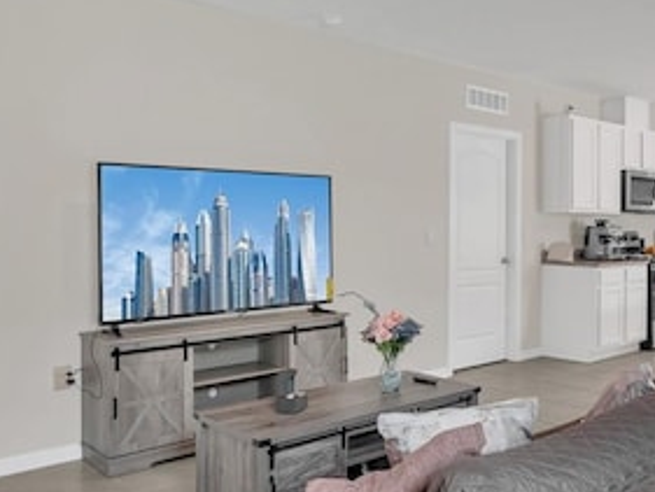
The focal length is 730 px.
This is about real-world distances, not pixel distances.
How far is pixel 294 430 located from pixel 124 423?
1.31 meters

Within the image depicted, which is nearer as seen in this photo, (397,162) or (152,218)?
(152,218)

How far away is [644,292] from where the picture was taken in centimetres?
679

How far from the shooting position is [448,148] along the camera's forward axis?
584 centimetres

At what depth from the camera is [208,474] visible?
3294 mm

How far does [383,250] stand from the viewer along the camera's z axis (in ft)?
17.8

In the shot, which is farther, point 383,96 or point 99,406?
point 383,96

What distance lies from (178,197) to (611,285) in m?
4.02

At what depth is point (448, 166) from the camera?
5.84m

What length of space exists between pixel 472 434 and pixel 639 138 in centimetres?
632

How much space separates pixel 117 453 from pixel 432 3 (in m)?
3.02

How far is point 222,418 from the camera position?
10.7 feet

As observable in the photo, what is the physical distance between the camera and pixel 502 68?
5999 millimetres

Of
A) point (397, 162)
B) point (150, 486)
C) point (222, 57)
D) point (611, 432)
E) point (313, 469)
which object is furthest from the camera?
point (397, 162)

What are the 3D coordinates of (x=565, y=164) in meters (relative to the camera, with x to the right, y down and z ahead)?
(2.17, -0.75, 6.38)

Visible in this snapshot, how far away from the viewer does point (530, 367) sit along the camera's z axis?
6200 mm

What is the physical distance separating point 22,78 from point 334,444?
248 centimetres

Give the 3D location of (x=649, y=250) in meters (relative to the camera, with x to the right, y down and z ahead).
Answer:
(3.45, 0.05, 7.40)

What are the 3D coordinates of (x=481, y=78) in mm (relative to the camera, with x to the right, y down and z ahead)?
(1318, -1433, 6063)

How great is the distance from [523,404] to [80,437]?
302cm

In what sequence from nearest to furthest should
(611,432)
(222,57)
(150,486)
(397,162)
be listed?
1. (611,432)
2. (150,486)
3. (222,57)
4. (397,162)

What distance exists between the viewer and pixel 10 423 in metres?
4.09

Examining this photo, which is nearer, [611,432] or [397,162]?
[611,432]
